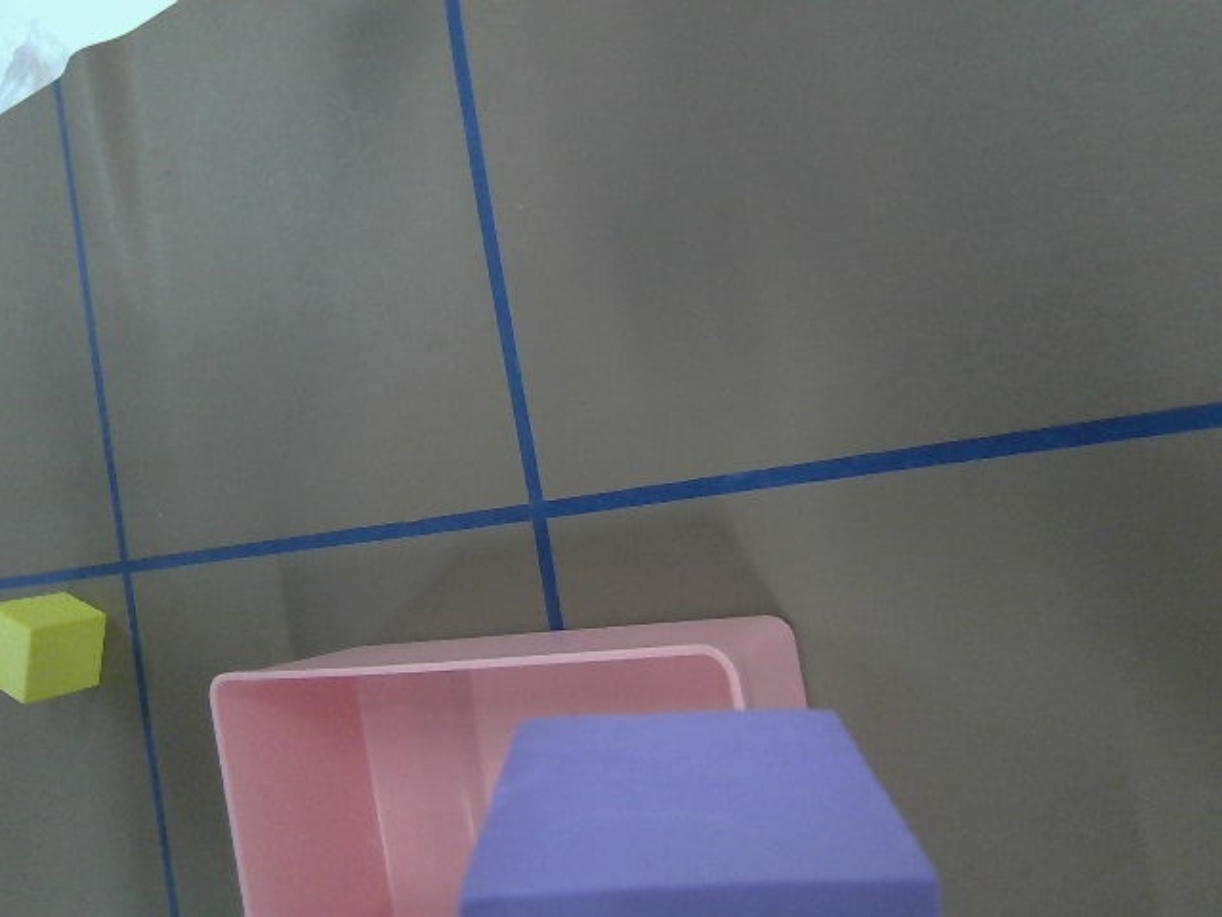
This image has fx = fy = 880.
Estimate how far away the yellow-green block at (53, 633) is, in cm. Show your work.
True size ≈ 8.2 cm
Edge pixels: (53, 595), (53, 696)
Size in pixels = 696 - 595 = 101 px
Distance from the camera = focal length * true size / size in pixels = 880 * 8.2 / 101 = 71.4 cm
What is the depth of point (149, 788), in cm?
71.0
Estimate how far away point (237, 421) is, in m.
0.632
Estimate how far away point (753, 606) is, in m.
0.448
